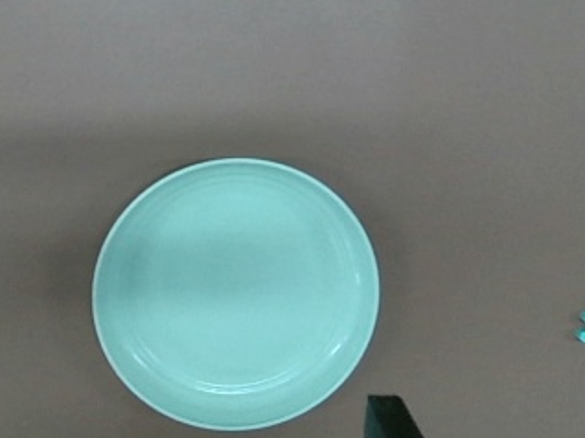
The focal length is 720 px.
Is the green plate located at (236, 293) at less than 0.3 m from the camera? Yes or no?
No.
Which of the surface at (2, 85) and the surface at (403, 311) is at the front, depth-wise?
surface at (2, 85)
Distance from the surface at (2, 85) to the green plate located at (236, 293), in meters?
0.218
So how far away from us is the surface at (10, 140) in this picture, in meters?
0.466
